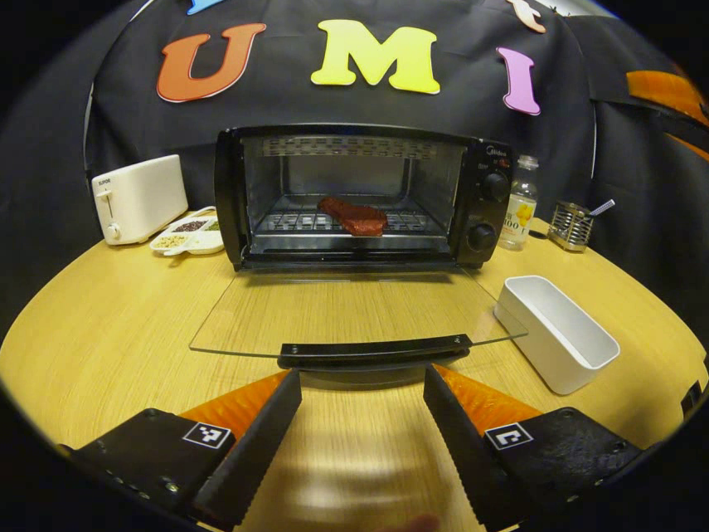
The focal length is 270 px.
In this image, the depth of point column 205, row 243 is roughly 37.8 centimetres.
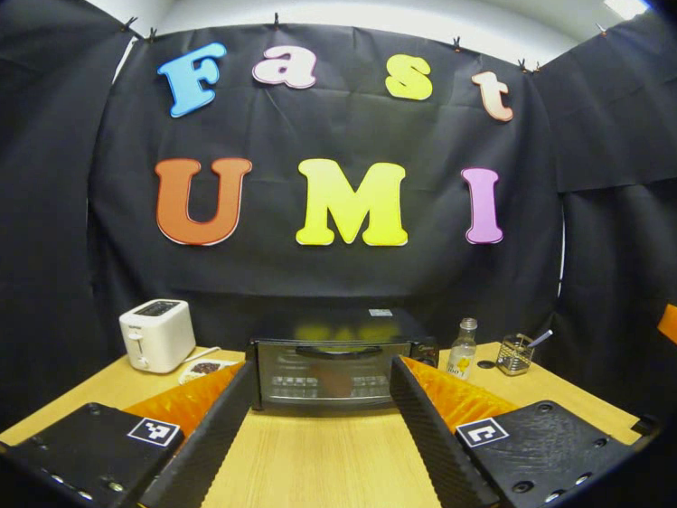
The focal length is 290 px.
In this image, the depth of point column 173, row 363 is roughly 57.2 centimetres.
